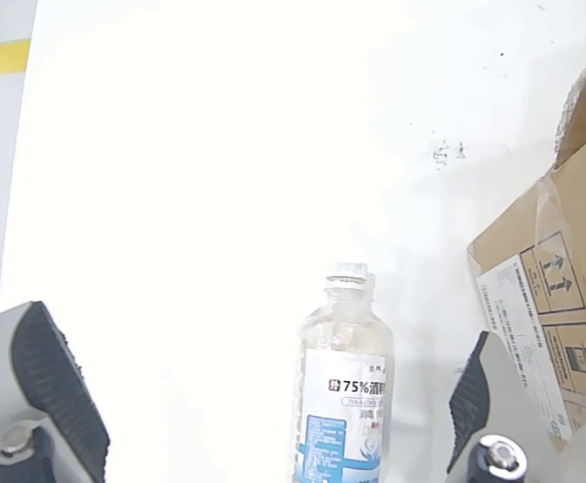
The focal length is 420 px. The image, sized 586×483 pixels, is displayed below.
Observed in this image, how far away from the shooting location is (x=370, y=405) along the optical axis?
26.0 centimetres

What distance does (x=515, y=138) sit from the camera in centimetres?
33.9

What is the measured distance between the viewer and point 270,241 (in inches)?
13.96

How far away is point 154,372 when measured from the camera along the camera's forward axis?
0.346 m

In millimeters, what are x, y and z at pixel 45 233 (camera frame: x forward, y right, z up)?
(393, -239, 9)

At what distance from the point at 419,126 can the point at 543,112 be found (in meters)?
0.092

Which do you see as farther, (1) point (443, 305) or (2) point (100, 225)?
(2) point (100, 225)

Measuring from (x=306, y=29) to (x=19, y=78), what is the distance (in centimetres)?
117.4

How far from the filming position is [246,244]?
0.357 metres

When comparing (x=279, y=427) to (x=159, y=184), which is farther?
(x=159, y=184)

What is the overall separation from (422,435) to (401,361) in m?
0.058

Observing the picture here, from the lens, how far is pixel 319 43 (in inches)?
15.18

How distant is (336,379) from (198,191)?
0.207 meters

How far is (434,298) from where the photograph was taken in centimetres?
32.3

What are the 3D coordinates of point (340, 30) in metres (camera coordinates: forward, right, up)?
(0.385, 0.039, 0.177)

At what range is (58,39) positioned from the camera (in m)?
0.436

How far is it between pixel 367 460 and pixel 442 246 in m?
0.171

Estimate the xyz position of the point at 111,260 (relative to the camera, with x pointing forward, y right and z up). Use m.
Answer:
(0.376, -0.167, -0.016)

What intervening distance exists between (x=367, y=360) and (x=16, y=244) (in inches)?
13.97

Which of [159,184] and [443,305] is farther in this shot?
[159,184]

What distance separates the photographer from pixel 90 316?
36.8cm
